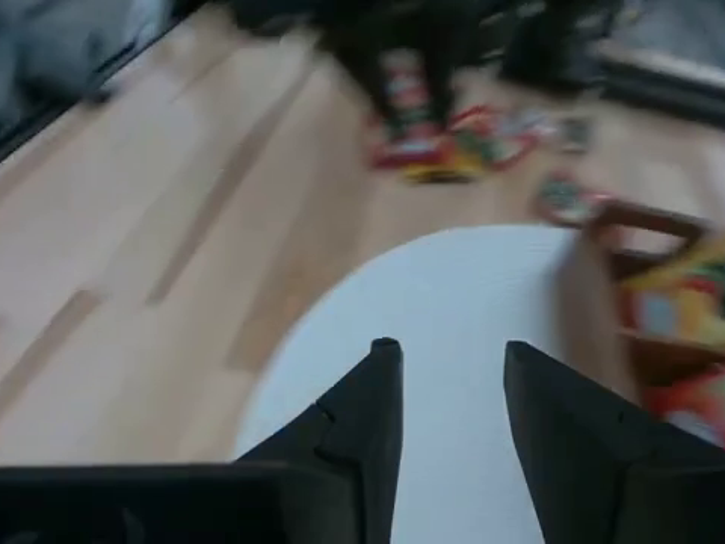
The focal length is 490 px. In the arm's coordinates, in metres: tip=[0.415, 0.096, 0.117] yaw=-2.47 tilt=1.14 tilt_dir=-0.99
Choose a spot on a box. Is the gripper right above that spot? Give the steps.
Box: pixel (709, 327)
Spot straight below the gripper: (372, 530)
Offset right in the picture ≈ 0.160 m
Offset up in the picture ≈ 0.090 m
Picture right, in the arm's axes = (cos(yaw), sin(yaw)) = (cos(-2.47), sin(-2.47)) = (-0.783, -0.622)
Picture up, in the arm's axes = (-sin(yaw), cos(yaw)) = (0.622, -0.783)
Move = offset right × picture right + offset up × picture up = 0.160 × (-0.783, -0.622) + 0.090 × (0.622, -0.783) = (-0.069, -0.170) m
Goal = tip + move = (0.415, 0.096) + (-0.069, -0.170) = (0.346, -0.074) m
Length of the move = √((-0.069)² + (-0.170)²) = 0.183 m
Lined up (within 0.02 m)? 0.183 ≥ 0.02, so no
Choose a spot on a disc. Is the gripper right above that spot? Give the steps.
Disc: pixel (437, 316)
Spot straight below the gripper: (372, 530)
Offset right in the picture ≈ 0.029 m
Offset up in the picture ≈ 0.111 m
Picture right, in the arm's axes = (cos(yaw), sin(yaw)) = (cos(-2.47), sin(-2.47)) = (-0.783, -0.622)
Picture up, in the arm's axes = (-sin(yaw), cos(yaw)) = (0.622, -0.783)
Move = offset right × picture right + offset up × picture up = 0.029 × (-0.783, -0.622) + 0.111 × (0.622, -0.783) = (0.046, -0.105) m
Goal = tip + move = (0.415, 0.096) + (0.046, -0.105) = (0.461, -0.009) m
Length of the move = √(0.046² + (-0.105)²) = 0.115 m
Lined up (within 0.02 m)? 0.115 ≥ 0.02, so no
